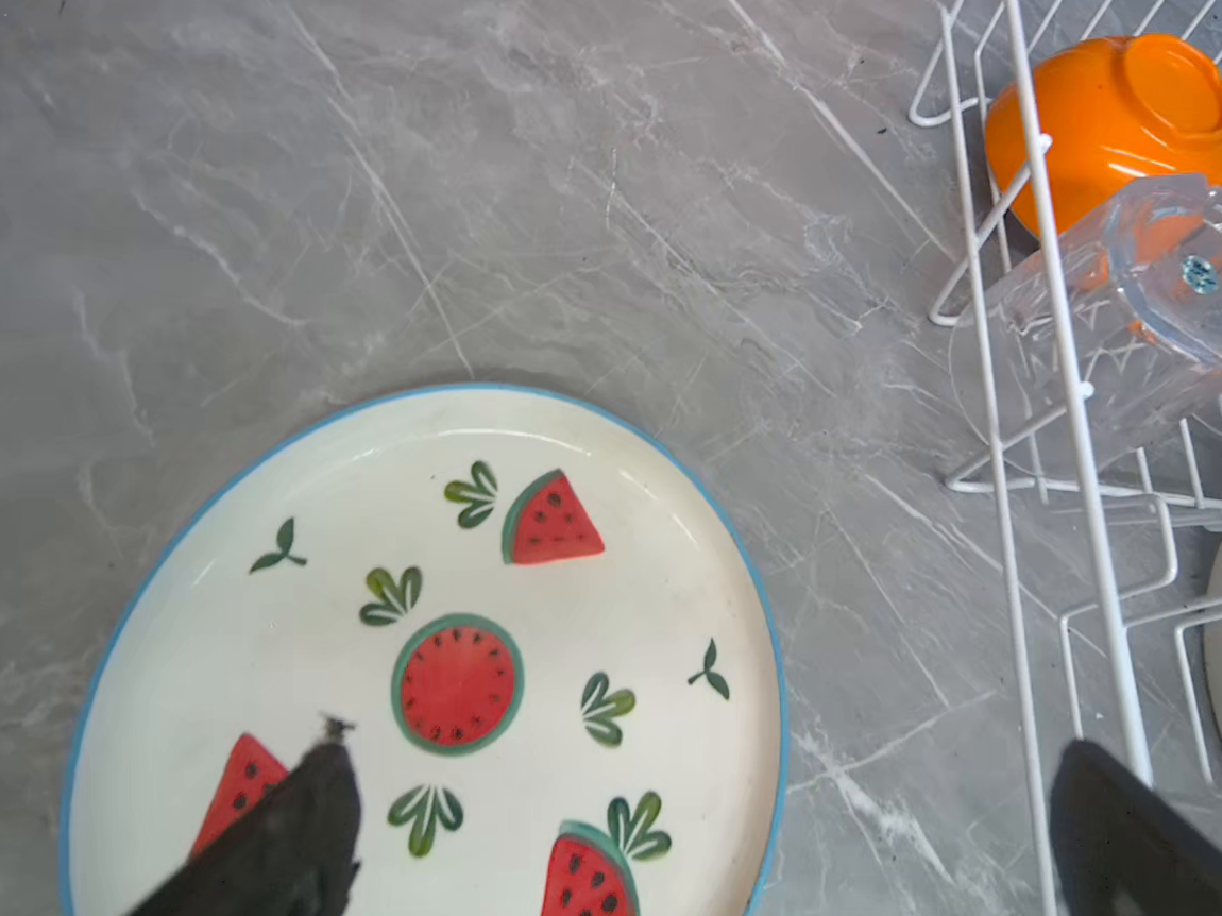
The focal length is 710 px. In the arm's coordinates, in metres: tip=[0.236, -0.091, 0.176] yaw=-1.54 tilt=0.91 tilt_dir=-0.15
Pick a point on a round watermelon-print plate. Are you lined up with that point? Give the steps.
Round watermelon-print plate: pixel (423, 690)
Spot straight below the gripper: (590, 753)
Error right in the image ≈ -0.053 m
Error up in the image ≈ 0.018 m
Image right, in the arm's axes = (cos(yaw), sin(yaw)) = (cos(-1.54), sin(-1.54)) = (0.031, -1.000)
Image up, in the arm's axes = (-sin(yaw), cos(yaw)) = (1.000, 0.031)
Move = error right · image right + error up · image up = -0.053 · (0.031, -1.000) + 0.018 · (1.000, 0.031) = (0.016, 0.054) m
New position = tip + move = (0.236, -0.091) + (0.016, 0.054) = (0.252, -0.037) m
Length of the move = √(0.016² + 0.054²) = 0.056 m
Lined up (within 0.02 m)? 0.056 ≥ 0.02, so no
